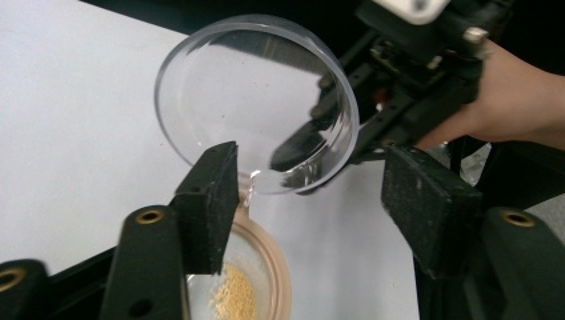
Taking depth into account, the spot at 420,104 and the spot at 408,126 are 0.013 m apart.
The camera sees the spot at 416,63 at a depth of 0.158 m.
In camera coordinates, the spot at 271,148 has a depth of 0.138 m.
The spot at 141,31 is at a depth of 0.337 m.
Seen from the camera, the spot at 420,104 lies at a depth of 0.154 m.
